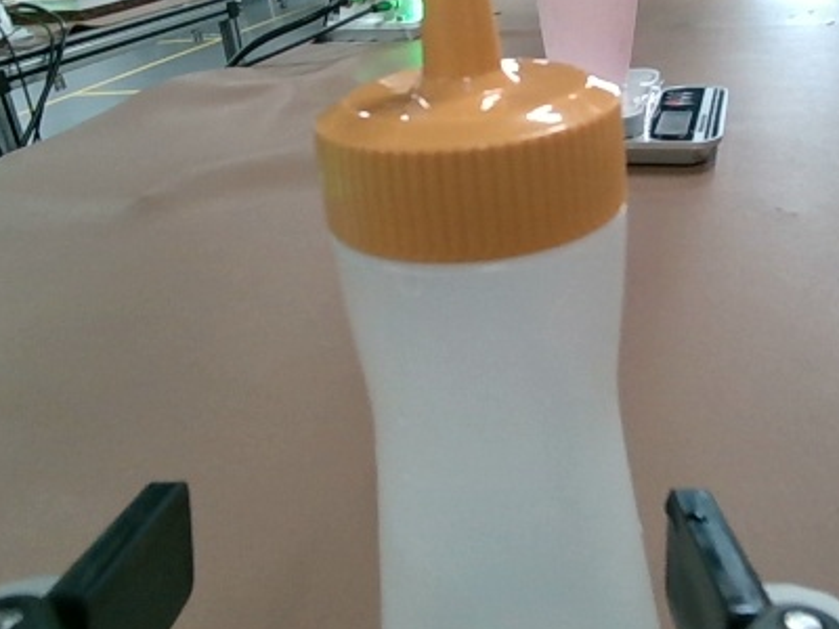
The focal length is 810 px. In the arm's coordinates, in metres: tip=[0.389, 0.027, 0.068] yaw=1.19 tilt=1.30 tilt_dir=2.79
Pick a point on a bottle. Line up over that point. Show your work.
Bottle: pixel (485, 395)
Spot straight below the gripper: (436, 504)
Error right in the picture ~ 0.014 m
Error up in the picture ~ -0.019 m (measured parallel to the ground, though from here the point appears above the landing spot)
Picture right, in the arm's axes = (cos(yaw), sin(yaw)) = (cos(1.19), sin(1.19)) = (0.372, 0.928)
Picture up, in the arm's axes = (-sin(yaw), cos(yaw)) = (-0.928, 0.372)
Move = error right * picture right + error up * picture up = 0.014 * (0.372, 0.928) + (-0.019) * (-0.928, 0.372) = (0.023, 0.006) m
Goal = tip + move = (0.389, 0.027) + (0.023, 0.006) = (0.412, 0.033) m
Distance to move = sqrt(0.023**2 + 0.006**2) = 0.024 m
Lined up before the move (within 0.02 m)? 0.024 >= 0.02, so no
